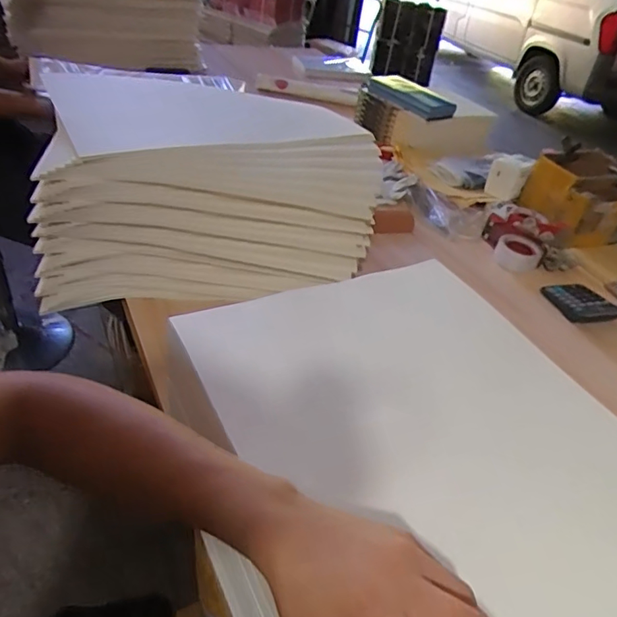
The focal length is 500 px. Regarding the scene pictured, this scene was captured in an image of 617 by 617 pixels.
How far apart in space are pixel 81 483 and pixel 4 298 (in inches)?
59.60

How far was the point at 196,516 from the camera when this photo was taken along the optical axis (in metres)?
0.351

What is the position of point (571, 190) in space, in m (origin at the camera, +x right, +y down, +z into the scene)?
(0.613, -0.276, 1.174)

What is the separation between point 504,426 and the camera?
1.663ft

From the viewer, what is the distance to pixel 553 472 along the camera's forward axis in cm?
48.1

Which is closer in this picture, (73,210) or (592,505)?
(592,505)

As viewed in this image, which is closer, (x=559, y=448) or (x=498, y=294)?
(x=559, y=448)

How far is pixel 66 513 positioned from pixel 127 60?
58.47 inches

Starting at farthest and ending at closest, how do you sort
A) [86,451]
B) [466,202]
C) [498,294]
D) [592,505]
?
[466,202] > [498,294] > [592,505] > [86,451]

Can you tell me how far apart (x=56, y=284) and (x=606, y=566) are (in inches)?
32.56

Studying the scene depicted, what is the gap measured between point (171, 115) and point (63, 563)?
116.0 cm

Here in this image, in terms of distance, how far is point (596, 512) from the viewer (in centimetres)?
45.8

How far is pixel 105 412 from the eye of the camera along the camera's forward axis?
38.4 centimetres

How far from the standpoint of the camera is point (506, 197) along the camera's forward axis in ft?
4.368

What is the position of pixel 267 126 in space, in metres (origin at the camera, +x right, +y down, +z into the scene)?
(-0.097, -0.427, 1.183)

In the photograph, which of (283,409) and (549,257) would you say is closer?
(283,409)

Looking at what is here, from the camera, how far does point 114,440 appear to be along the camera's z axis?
36.5 cm

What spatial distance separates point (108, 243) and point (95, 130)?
22.11 inches

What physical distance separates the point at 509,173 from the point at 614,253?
32.0cm

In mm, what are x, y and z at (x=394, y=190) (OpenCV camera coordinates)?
(219, -300, 1283)

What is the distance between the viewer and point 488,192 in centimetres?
134.6

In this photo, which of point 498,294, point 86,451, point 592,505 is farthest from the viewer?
point 498,294

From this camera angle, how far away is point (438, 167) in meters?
1.418
